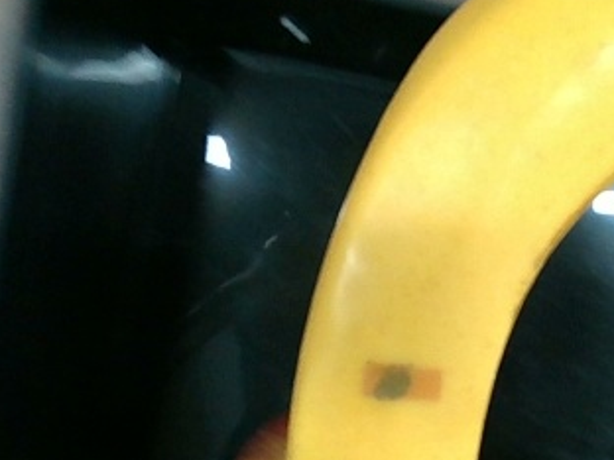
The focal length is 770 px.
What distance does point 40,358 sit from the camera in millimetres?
269

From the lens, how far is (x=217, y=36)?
299 millimetres

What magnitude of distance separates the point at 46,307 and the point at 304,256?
0.10 meters

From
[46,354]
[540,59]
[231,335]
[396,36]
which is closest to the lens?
[540,59]

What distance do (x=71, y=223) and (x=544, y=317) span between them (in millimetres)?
181

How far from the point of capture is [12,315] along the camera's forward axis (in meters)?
0.25

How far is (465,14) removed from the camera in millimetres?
116

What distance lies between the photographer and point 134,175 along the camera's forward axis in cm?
31.0

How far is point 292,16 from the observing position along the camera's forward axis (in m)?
0.25

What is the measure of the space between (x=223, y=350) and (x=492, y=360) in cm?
22.0

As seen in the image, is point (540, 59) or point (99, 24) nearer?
point (540, 59)

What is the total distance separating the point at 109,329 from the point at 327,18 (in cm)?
14.7

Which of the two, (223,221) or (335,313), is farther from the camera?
(223,221)

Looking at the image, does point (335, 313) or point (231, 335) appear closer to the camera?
point (335, 313)

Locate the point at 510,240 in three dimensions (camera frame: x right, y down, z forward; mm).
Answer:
(30, 2, 109)

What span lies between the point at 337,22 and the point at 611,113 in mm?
155

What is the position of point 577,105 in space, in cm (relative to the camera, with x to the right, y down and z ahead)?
(3.8, -1.8, 10.5)

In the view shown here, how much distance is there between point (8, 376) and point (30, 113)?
83 millimetres

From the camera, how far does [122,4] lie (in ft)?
0.88

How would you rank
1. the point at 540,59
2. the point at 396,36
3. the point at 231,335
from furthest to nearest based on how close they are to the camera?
the point at 231,335
the point at 396,36
the point at 540,59

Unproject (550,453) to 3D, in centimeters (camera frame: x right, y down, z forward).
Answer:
(10.1, 9.3, 30.1)

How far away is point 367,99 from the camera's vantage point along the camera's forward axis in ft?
1.03

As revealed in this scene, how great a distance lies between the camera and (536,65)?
10.6cm
